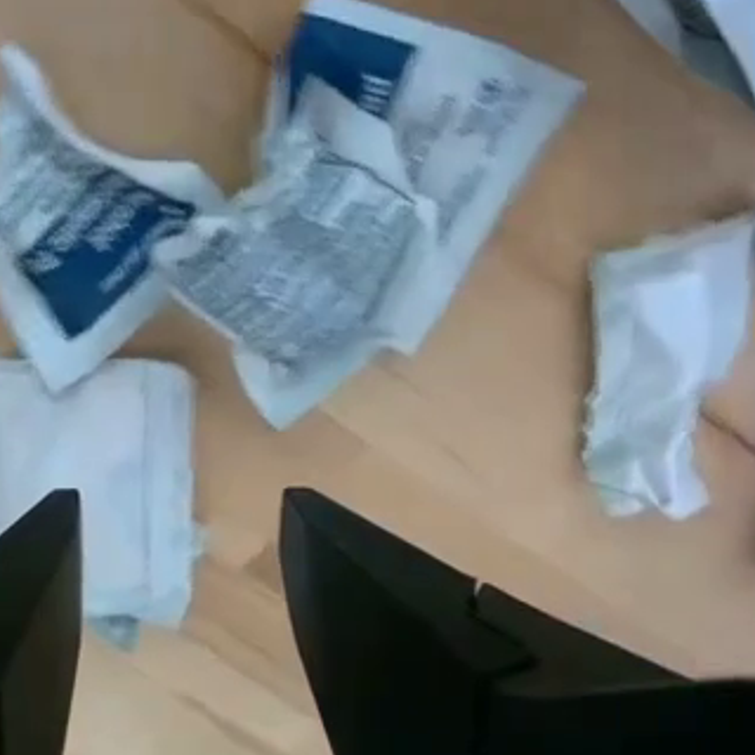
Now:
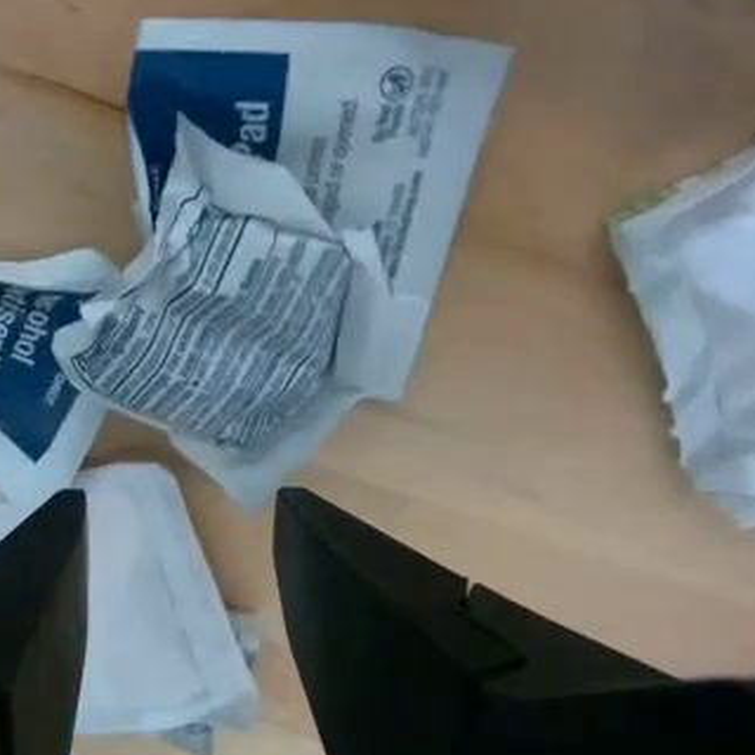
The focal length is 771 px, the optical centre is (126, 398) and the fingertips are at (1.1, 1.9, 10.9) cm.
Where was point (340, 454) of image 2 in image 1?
[339, 399]
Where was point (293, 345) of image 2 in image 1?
[358, 282]
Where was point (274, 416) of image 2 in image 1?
[323, 344]
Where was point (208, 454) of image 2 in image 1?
[259, 369]
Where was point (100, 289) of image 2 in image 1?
[194, 201]
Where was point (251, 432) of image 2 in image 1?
[302, 355]
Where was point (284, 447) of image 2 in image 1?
[319, 375]
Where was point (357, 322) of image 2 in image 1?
[406, 275]
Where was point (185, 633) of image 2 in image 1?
[147, 526]
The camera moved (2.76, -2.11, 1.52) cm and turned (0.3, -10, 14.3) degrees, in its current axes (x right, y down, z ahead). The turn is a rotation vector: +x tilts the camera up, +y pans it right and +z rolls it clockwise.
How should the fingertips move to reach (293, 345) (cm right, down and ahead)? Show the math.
Match in image 1: (358, 282)
Lens distortion: small
With the camera's turn undone = (358, 282) rotated by (-0.3, 10, -14.3) degrees = (474, 204)
Shift in x = 474 - 293 = 181 px
Pixels from centre = 474 - 126 = 348 px
Depth = (focal length × move right - pixels from centre × move ahead) / shift = (771 × 2.76 - 348 × 1.52) / 181 = (2127.96 - 528.96) / 181 = 1599 / 181 = 8.8 cm
Right of the camera = (x - centre x) × depth / focal length = (293 - 126) × 8.8 / 771 = 1.9 cm
Down from the camera = (y - centre y) × depth / focal length = (345 - 398) × 8.8 / 771 = -0.6 cm
Offset = (right, down, depth) - fingertips = (1.9, -0.6, 8.8) - (1.1, 1.9, 10.9) = (0.8, -2.5, -2.1) cm
Would closing now pinch that exact spot? no
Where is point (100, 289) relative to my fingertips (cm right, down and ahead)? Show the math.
Match in image 1: (194, 201)
Lens distortion: small
With the camera's turn undone = (194, 201) rotated by (-0.3, 10, -14.3) degrees = (279, 172)
Shift in x = 279 - 100 = 179 px
Pixels from centre = 279 - 126 = 153 px
Depth = (focal length × move right - pixels from centre × move ahead) / shift = (771 × 2.76 - 153 × 1.52) / 179 = (2127.96 - 232.56) / 179 = 1895.4 / 179 = 10.6 cm
Right of the camera = (x - centre x) × depth / focal length = (100 - 126) × 10.6 / 771 = -0.4 cm
Down from the camera = (y - centre y) × depth / focal length = (289 - 398) × 10.6 / 771 = -1.5 cm
Offset = (right, down, depth) - fingertips = (-0.4, -1.5, 10.6) - (1.1, 1.9, 10.9) = (-1.5, -3.4, -0.3) cm
Would closing now pinch that exact spot? no
